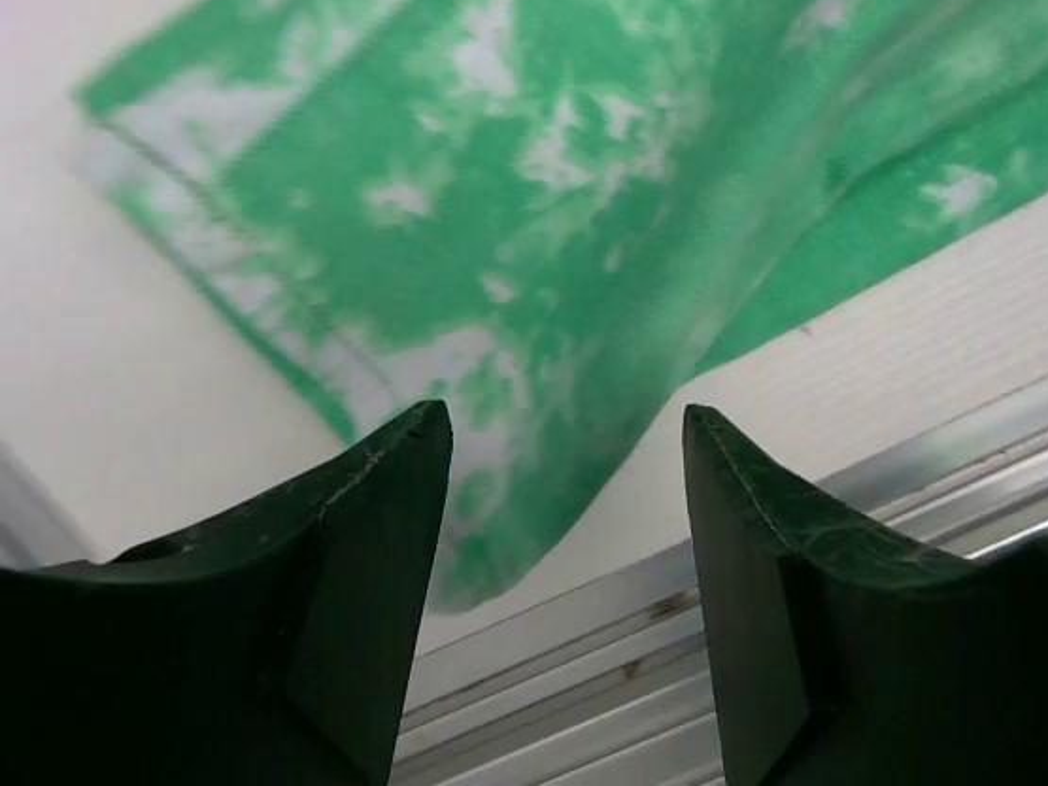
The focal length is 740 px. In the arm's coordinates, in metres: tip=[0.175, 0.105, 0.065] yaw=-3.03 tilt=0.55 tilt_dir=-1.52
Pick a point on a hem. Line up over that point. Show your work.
Hem: at (246, 239)
Spot straight below the gripper: (564, 364)
Error right in the picture: about -0.071 m
Error up in the picture: about 0.032 m
Picture right, in the arm's axes = (cos(yaw), sin(yaw)) = (cos(-3.03), sin(-3.03)) = (-0.994, -0.111)
Picture up, in the arm's axes = (-sin(yaw), cos(yaw)) = (0.111, -0.994)
Move = error right * picture right + error up * picture up = -0.071 * (-0.994, -0.111) + 0.032 * (0.111, -0.994) = (0.074, -0.024) m
Goal = tip + move = (0.175, 0.105) + (0.074, -0.024) = (0.249, 0.081) m
Length of the move = sqrt(0.074^2 + (-0.024)^2) = 0.078 m
Already lined up (within 0.02 m)? 0.078 >= 0.02, so no
